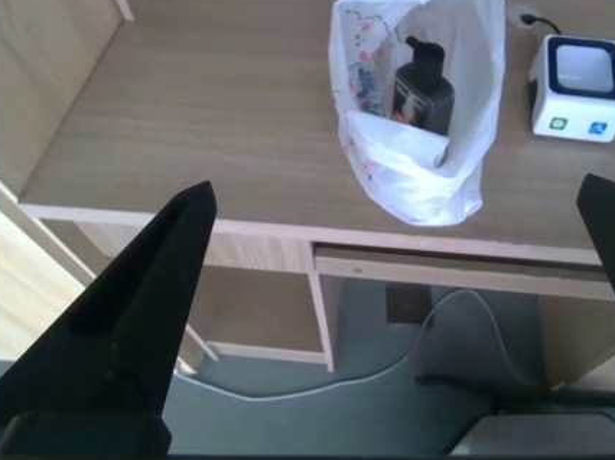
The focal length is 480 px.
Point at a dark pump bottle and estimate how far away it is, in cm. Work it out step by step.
Position in the image: (423, 97)
Edge pixels: (396, 79), (454, 91)
Span in the image = sqrt((454 - 396)^2 + (91 - 79)^2) = 59 px
Actual span: about 6.1 cm
Depth = focal length * actual span / span in the image = 480 * 6.1 / 59 = 49.6 cm
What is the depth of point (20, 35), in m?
0.523
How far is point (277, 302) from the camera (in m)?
1.112
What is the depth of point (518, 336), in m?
1.178
